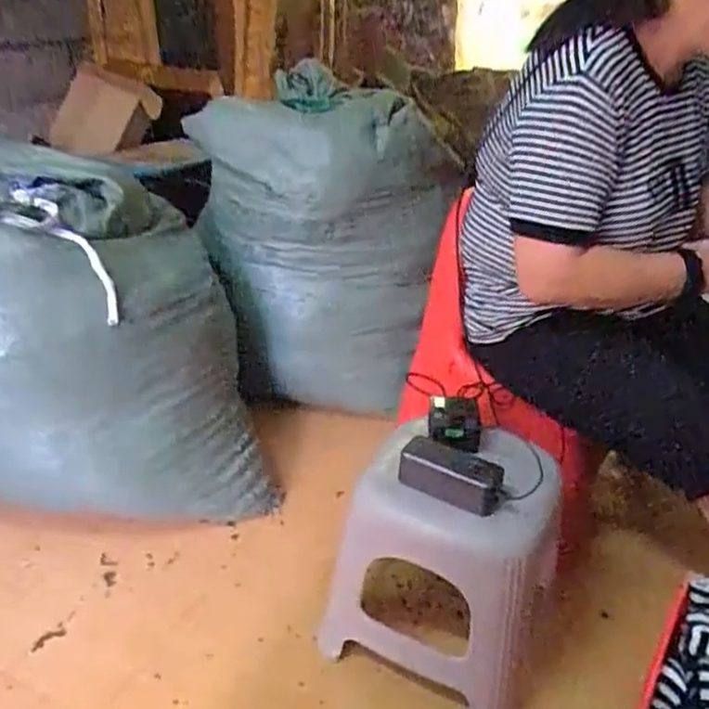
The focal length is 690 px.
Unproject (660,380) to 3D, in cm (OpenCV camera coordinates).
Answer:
(49.7, 4.3, 111.6)

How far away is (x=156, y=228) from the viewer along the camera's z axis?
1.399 metres

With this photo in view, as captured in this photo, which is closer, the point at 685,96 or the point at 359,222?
the point at 685,96

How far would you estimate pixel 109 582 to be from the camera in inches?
46.75

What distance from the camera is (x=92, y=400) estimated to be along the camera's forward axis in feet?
3.670

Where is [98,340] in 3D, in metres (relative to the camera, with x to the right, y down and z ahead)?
(-0.418, -0.024, 1.122)

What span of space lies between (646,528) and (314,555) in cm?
57.2

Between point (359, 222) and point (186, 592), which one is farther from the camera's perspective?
point (359, 222)

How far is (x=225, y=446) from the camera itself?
1265 millimetres

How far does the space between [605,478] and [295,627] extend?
57.8 cm

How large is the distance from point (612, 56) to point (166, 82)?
1.934 meters

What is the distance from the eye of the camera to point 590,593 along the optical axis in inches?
45.37

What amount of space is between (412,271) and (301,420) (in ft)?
1.746

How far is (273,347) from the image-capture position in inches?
66.58

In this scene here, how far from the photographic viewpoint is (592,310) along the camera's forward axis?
1.091 metres

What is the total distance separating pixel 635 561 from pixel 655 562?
0.109ft

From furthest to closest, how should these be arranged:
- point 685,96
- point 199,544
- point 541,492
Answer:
point 199,544
point 685,96
point 541,492

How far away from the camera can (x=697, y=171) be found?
1128 millimetres

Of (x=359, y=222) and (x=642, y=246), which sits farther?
(x=359, y=222)

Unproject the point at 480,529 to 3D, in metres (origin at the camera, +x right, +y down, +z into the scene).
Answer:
(0.163, 0.226, 0.887)

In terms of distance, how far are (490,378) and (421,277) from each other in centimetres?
40.0

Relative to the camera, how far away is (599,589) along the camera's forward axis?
1153 millimetres

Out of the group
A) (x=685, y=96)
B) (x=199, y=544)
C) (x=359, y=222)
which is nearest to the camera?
(x=685, y=96)
